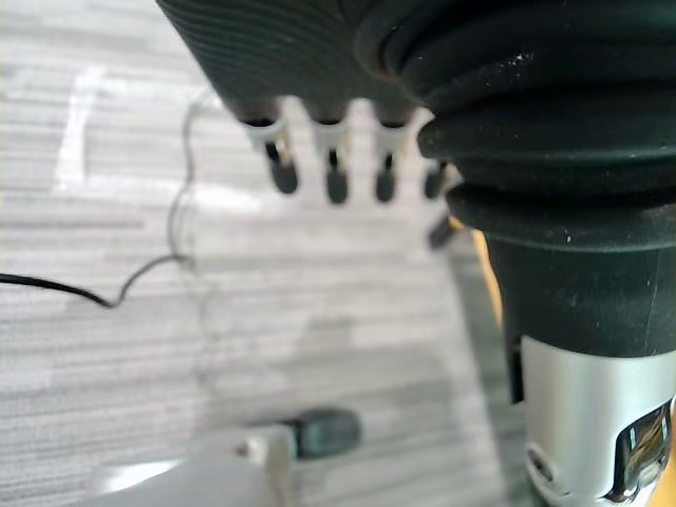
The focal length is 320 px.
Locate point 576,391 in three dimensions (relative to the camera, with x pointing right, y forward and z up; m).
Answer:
(0.047, 0.066, -0.026)

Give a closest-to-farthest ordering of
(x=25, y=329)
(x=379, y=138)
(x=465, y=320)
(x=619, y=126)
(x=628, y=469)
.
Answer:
1. (x=619, y=126)
2. (x=628, y=469)
3. (x=379, y=138)
4. (x=25, y=329)
5. (x=465, y=320)

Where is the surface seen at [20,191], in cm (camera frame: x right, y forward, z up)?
(-54.3, 51.9, 12.1)

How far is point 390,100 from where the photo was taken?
0.091m

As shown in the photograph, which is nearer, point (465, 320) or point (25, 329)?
point (25, 329)

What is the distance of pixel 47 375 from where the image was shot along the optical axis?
42.5 centimetres

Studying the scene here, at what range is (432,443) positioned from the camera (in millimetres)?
526

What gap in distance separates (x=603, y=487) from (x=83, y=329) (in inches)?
23.14

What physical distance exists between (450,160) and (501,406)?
642mm

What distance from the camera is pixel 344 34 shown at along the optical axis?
67 millimetres

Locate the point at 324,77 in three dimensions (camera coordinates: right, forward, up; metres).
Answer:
(-0.006, 0.082, 0.048)

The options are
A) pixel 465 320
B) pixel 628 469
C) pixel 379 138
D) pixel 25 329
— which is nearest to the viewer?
pixel 628 469

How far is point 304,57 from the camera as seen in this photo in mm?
75

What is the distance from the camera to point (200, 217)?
0.585m

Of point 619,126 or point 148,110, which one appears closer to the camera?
point 619,126

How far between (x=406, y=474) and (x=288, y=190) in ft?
1.628

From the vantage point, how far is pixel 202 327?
505 mm

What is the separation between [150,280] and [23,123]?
39.9 cm

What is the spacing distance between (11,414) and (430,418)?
1.946ft

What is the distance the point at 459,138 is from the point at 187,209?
24.32 inches

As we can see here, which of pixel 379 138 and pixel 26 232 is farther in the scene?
pixel 26 232

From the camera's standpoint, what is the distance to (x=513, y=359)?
7.7cm

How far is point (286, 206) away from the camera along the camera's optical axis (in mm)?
644
